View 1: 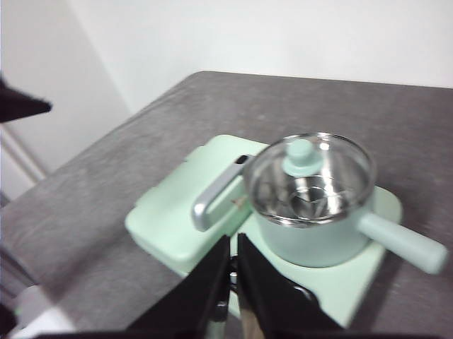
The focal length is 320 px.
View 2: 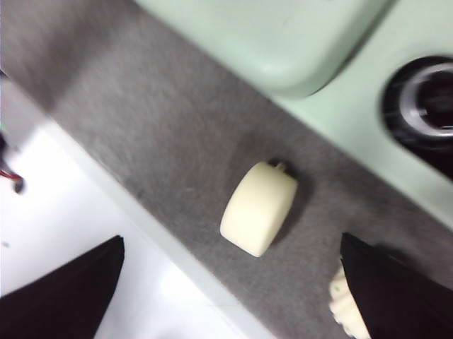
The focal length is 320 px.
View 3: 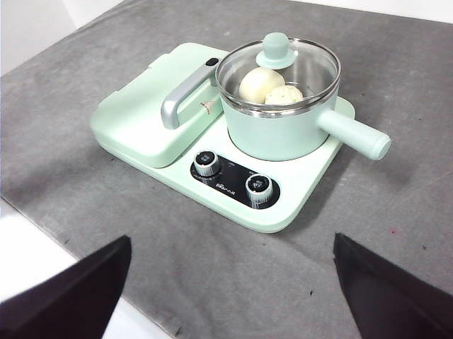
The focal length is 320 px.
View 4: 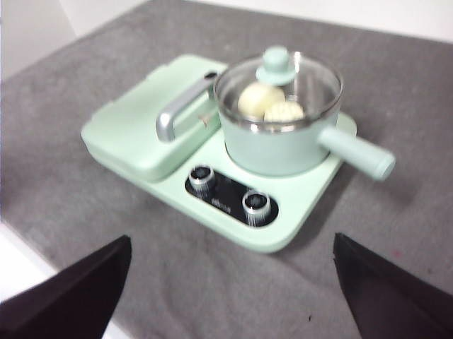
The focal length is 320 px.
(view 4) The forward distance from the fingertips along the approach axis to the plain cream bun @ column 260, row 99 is 313 millimetres.
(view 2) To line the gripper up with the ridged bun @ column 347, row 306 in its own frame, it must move 90 millimetres down.
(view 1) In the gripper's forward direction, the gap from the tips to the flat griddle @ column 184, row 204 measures 332 millimetres.
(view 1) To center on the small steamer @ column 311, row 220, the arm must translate right.
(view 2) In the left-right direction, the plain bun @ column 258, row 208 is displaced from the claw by 17 millimetres right.
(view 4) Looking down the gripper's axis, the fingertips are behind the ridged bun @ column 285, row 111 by 291 millimetres.
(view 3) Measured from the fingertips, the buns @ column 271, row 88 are 339 millimetres away.
